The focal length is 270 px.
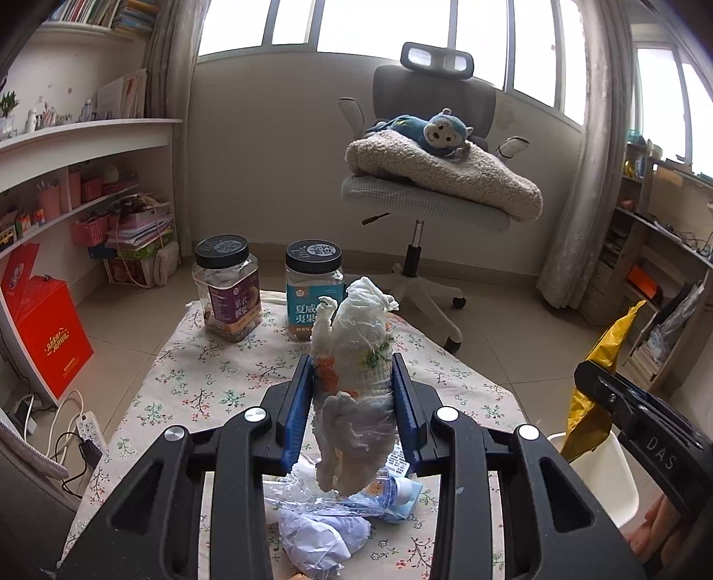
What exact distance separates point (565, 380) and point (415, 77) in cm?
135.2

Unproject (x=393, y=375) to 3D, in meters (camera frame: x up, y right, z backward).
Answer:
(-0.031, 0.016, -0.103)

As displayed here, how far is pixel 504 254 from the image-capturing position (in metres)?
1.366

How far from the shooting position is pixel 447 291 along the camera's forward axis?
110.3 cm

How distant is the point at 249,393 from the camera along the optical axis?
14.49 inches

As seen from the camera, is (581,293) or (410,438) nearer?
(410,438)

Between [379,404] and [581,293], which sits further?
[581,293]

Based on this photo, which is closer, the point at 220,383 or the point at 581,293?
the point at 220,383

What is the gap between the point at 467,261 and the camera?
1.394 meters

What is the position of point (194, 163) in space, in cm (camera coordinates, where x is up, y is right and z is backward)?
(64.0, -76.5, -106.9)

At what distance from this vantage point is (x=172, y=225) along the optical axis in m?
1.080

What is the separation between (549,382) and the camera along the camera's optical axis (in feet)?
2.562

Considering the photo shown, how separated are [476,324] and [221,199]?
1.308 m

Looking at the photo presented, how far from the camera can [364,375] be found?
98mm

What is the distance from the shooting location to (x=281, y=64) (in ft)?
2.882

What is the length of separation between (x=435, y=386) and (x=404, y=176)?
1.638 feet

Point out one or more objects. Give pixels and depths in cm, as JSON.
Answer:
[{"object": "floral-clothed counter", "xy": [209, 379], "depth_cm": 37.5}]

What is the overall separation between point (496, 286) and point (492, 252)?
0.643 feet
